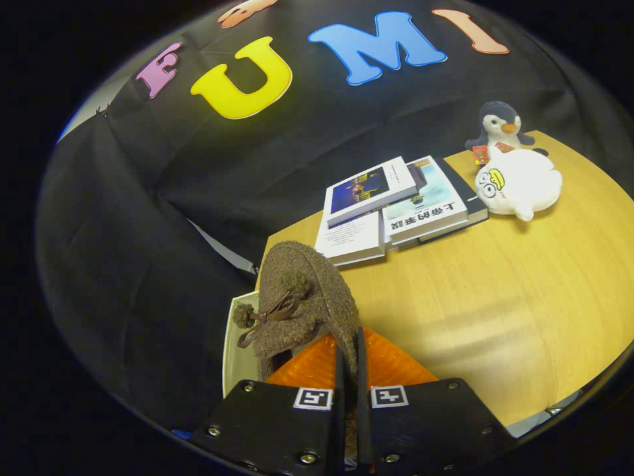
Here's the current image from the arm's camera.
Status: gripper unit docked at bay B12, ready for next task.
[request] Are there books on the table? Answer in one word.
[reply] Yes
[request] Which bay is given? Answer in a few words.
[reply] Bay B12
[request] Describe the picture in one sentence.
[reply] A gripper holds a brown fuzzy item with pom-poms above a pale box, beside a wooden table with books and plush toys, in front of a black cloth with colorful letters.
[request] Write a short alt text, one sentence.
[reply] A robot gripper holds a brown fuzzy item near a table with books and plush toys.
[request] Any idea how far the wooden table at (518, 297) is from the white plush toy at (520, 186)? Tell me briefly.
[reply] About 22.9 centimeters apart.
